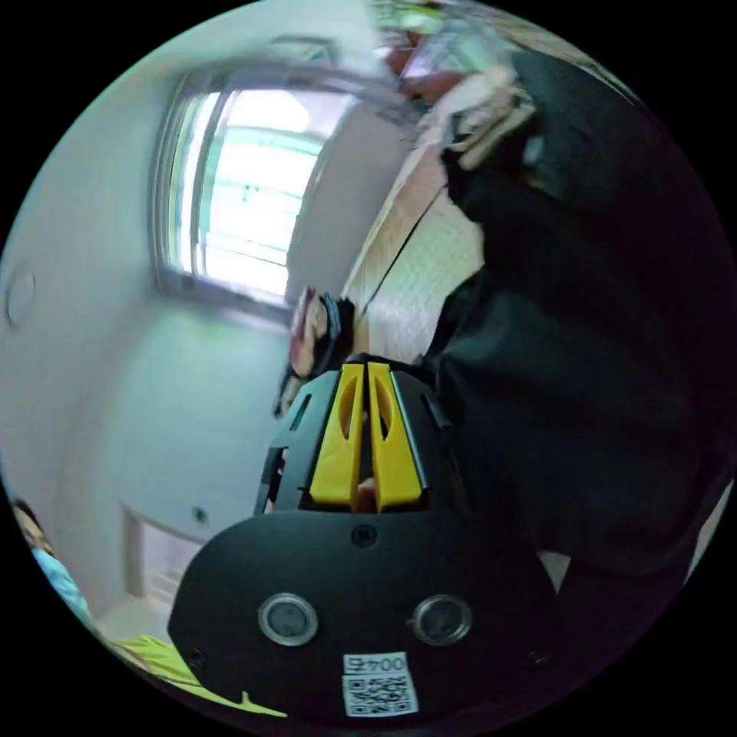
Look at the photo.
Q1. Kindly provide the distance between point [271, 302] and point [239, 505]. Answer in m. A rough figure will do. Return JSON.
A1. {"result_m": 2.4}

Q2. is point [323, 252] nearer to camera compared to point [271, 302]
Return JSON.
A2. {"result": true}

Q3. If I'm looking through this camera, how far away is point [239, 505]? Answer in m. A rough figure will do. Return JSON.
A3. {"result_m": 1.6}

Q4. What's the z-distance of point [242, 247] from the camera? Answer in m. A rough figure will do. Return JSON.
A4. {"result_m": 2.1}

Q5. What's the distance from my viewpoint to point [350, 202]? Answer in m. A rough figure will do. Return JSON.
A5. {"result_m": 1.7}

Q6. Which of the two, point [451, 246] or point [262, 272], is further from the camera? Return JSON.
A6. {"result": "point [262, 272]"}

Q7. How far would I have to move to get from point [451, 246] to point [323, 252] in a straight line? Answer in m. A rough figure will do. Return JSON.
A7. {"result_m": 2.1}

